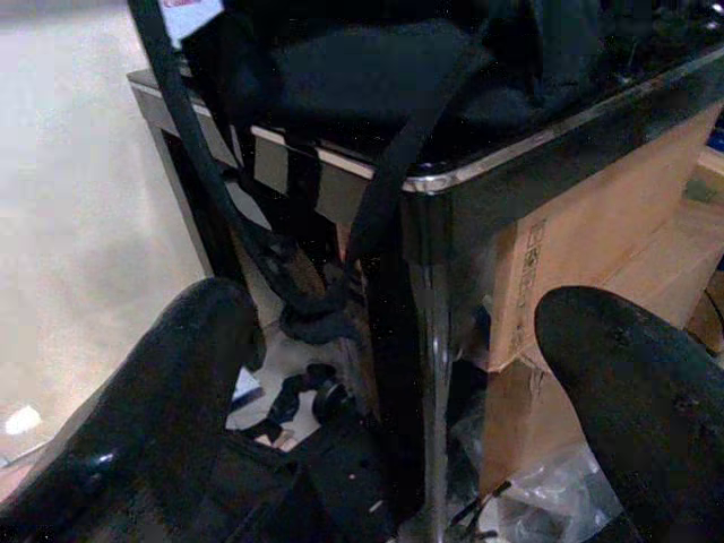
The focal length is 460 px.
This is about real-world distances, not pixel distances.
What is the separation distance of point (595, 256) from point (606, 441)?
50.8 centimetres

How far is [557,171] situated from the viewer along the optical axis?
346 mm

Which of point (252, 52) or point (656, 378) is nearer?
point (656, 378)

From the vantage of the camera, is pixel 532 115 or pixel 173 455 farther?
pixel 532 115

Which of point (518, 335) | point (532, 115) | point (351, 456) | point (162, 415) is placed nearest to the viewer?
point (162, 415)

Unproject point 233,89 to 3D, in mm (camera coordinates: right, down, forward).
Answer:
(-101, -141, 362)

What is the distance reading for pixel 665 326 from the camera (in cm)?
7.5

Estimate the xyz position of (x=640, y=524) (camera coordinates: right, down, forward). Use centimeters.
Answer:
(4.4, 4.1, 7.2)

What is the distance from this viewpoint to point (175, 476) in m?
0.07

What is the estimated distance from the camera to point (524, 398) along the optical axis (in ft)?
1.75

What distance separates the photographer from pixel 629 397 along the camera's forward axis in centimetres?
7.5

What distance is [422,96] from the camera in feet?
0.97

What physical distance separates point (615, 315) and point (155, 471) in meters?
0.08

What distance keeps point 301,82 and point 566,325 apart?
11.57 inches

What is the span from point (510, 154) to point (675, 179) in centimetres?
47.5

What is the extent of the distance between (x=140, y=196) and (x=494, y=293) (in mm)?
734

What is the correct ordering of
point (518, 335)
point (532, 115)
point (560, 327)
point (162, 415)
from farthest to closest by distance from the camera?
point (518, 335)
point (532, 115)
point (560, 327)
point (162, 415)

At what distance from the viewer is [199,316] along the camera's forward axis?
0.08m

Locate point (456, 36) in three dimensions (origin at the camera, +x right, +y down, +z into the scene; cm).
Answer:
(6.0, -14.4, 28.5)

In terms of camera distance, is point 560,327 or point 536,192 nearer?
point 560,327

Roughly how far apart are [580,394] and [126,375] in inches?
3.17

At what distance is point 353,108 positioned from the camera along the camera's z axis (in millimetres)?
317

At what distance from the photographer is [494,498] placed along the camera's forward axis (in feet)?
2.15
